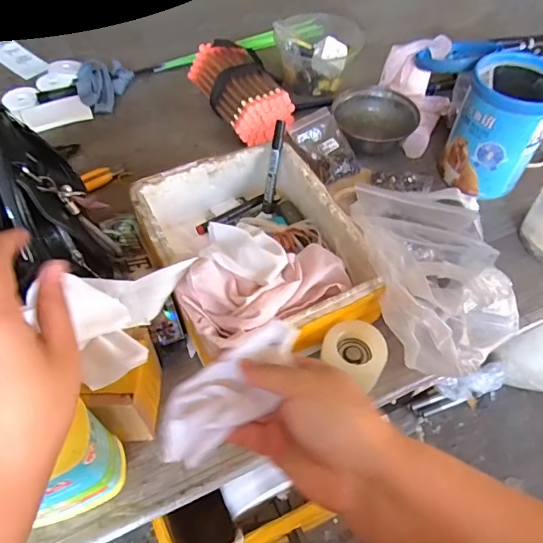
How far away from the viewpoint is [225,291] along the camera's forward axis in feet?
1.608

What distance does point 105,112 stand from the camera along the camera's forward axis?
85.0 cm

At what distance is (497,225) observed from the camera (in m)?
0.715

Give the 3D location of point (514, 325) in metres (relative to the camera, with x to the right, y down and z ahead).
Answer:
(0.308, 0.068, 0.587)

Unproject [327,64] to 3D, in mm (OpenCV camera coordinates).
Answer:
(103, -379, 850)

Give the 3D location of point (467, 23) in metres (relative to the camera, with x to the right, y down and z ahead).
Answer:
(0.480, -0.607, 1.132)

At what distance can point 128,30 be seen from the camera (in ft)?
3.294

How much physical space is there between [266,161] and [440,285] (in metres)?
0.304

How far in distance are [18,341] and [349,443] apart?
17.9 centimetres

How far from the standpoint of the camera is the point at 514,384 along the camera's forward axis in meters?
1.324

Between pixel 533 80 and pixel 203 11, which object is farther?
pixel 203 11

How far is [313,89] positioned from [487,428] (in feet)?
3.365

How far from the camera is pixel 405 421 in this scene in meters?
1.302

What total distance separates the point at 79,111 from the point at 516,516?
871 mm

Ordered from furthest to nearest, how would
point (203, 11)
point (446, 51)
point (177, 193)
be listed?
point (203, 11)
point (446, 51)
point (177, 193)

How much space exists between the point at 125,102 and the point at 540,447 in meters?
1.351

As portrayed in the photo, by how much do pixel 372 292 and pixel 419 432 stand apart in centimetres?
93.2

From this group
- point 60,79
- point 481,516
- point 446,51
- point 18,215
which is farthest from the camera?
point 60,79

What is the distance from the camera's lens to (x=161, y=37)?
1036mm

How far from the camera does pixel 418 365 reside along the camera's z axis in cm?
51.8

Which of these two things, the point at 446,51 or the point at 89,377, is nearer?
the point at 89,377

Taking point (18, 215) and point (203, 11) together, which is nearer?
point (18, 215)

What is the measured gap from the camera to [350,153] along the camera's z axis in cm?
75.5
